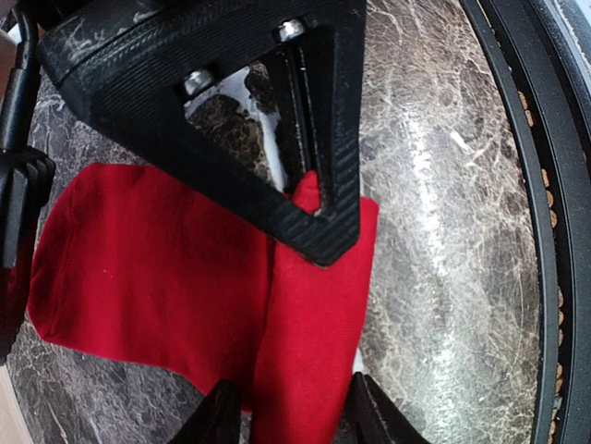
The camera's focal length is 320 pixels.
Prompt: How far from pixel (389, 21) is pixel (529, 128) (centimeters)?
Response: 7.7 cm

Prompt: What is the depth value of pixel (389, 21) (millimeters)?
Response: 117 mm

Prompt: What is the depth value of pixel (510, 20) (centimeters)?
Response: 10.8 cm

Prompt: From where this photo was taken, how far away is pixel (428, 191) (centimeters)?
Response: 10.7 cm

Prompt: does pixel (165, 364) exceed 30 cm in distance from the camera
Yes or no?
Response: No

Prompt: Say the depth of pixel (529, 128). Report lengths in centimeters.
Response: 10.3 cm

